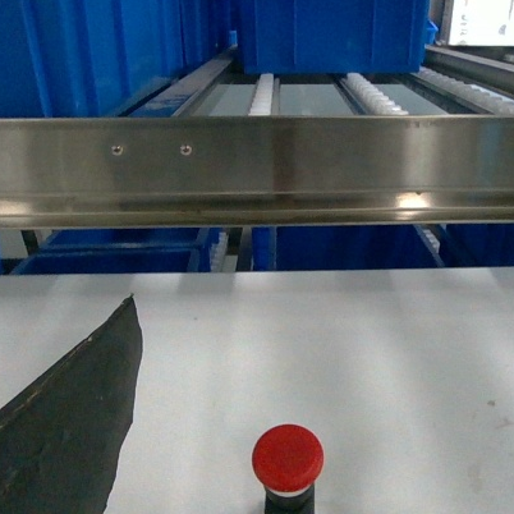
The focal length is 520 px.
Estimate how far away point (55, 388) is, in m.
0.07
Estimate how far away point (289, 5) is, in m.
0.84
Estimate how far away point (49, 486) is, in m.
0.07
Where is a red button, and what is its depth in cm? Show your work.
Location: (289, 458)
Endpoints: (252, 468), (322, 468)
Apparent size = 322 - 252 = 70 px
Actual size ~ 3.6 cm
Depth = focal length * actual size / apparent size = 520 * 3.6 / 70 = 26.7 cm
